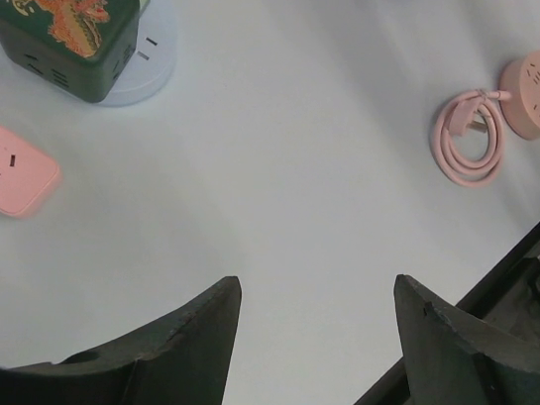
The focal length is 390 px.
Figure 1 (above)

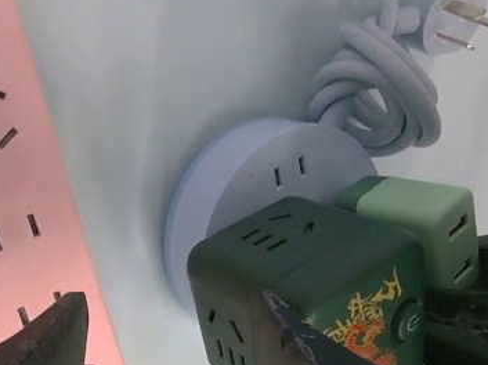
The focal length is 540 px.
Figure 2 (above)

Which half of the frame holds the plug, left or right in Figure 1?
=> Left.
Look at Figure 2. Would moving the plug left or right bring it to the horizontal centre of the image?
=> Left.
